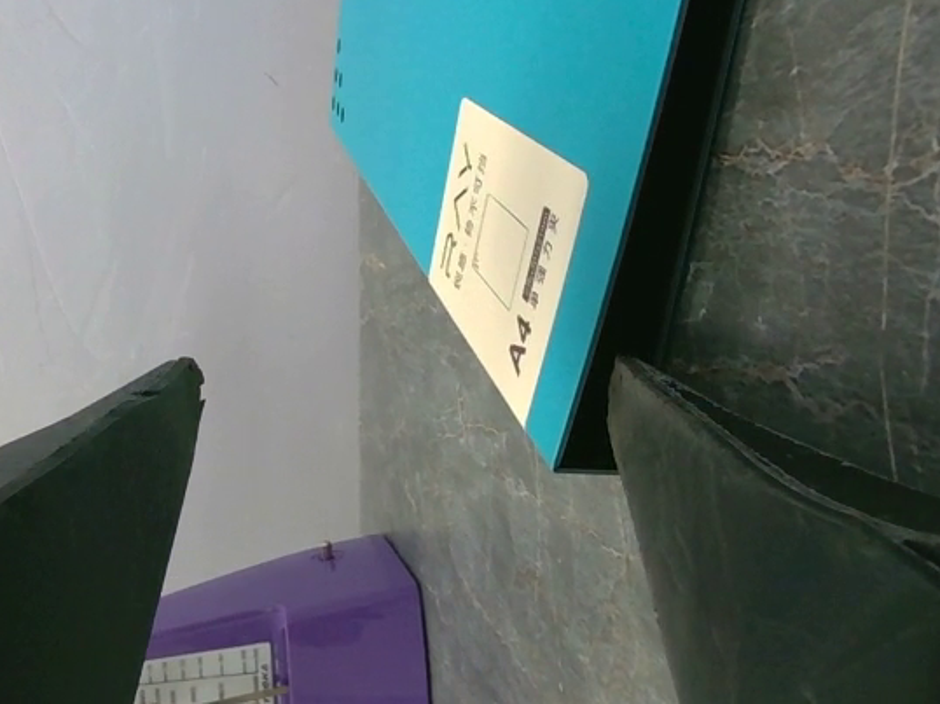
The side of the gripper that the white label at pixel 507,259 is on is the right.
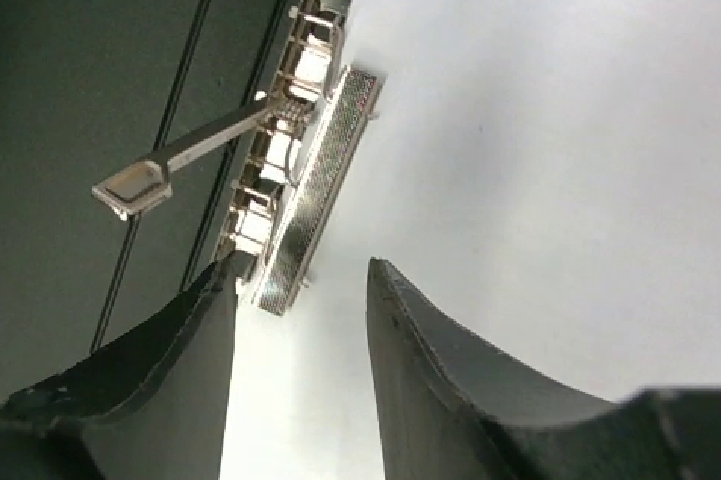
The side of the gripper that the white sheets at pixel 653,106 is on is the right.
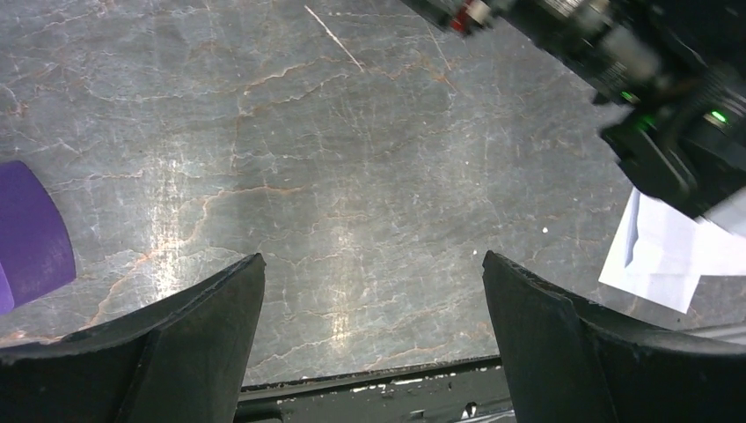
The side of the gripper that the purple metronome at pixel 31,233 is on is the left.
